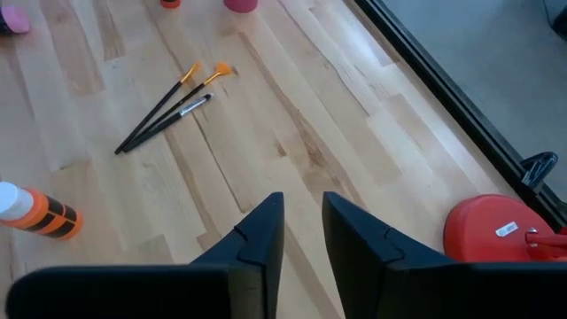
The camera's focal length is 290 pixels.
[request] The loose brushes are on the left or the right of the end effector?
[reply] left
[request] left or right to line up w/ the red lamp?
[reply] right
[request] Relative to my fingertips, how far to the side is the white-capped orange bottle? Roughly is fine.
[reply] 0.22 meters left
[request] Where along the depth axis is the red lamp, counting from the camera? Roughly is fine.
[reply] approximately 0.35 meters
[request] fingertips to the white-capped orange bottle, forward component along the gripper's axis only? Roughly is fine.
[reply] approximately 0.12 meters
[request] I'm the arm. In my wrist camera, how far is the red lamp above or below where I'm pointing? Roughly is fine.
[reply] 0.15 meters down
